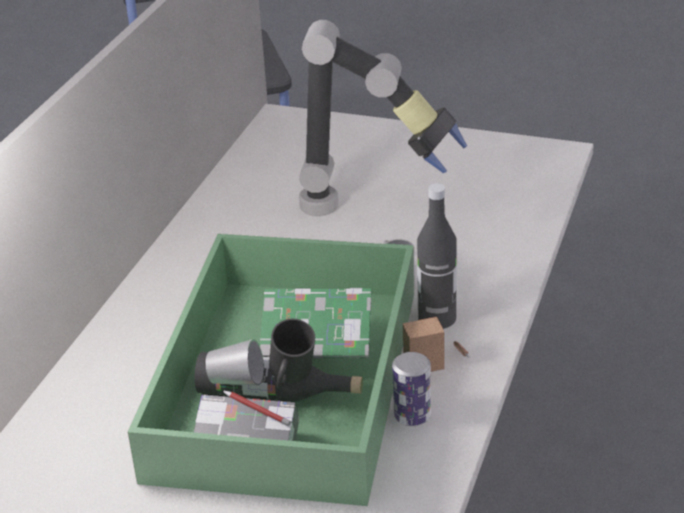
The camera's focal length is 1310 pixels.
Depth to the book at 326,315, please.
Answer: 2.43 m
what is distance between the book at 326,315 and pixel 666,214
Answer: 1.89 m
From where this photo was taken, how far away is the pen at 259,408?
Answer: 2.24 m
